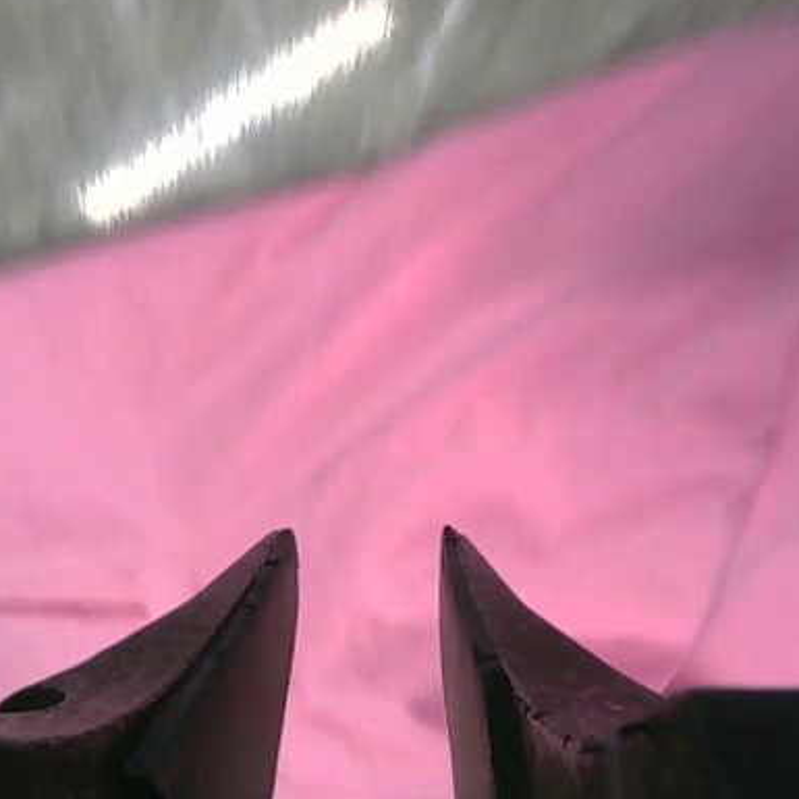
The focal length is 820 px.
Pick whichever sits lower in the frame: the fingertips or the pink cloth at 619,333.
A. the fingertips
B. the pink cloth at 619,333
A. the fingertips

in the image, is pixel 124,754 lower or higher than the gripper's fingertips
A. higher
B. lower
B. lower

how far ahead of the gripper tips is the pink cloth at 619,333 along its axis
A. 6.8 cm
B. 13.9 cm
A. 6.8 cm

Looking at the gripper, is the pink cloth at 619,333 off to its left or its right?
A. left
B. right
B. right

